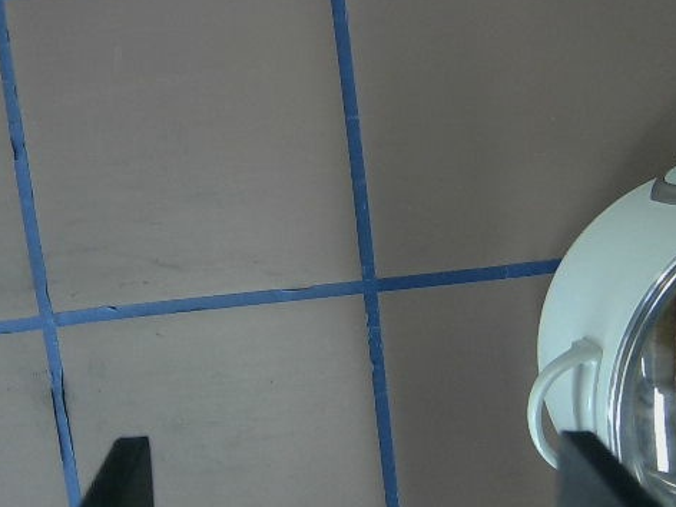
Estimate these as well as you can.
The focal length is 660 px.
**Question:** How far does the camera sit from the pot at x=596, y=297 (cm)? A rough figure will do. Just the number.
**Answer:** 38

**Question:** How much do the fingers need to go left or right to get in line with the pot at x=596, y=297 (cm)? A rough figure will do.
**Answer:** right: 16

